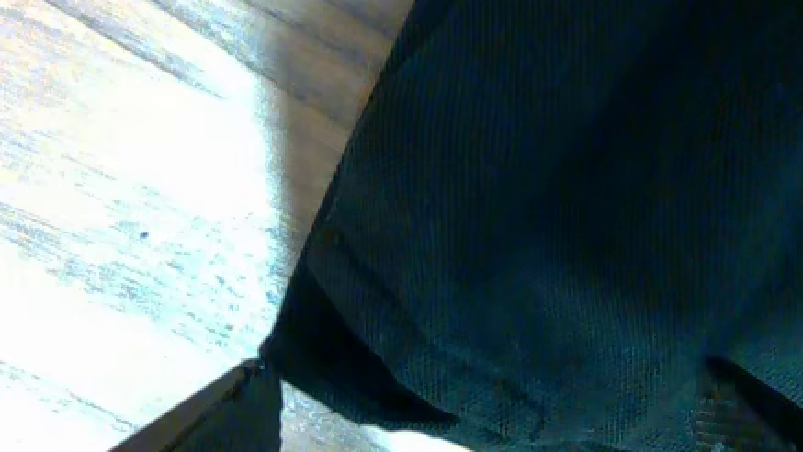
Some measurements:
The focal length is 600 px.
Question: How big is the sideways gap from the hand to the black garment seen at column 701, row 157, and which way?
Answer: Right 3.4 cm

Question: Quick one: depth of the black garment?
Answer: 8.6 cm

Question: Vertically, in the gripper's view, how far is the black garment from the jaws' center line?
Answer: Up 3.7 cm

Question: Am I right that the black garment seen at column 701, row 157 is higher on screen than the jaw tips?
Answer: Yes

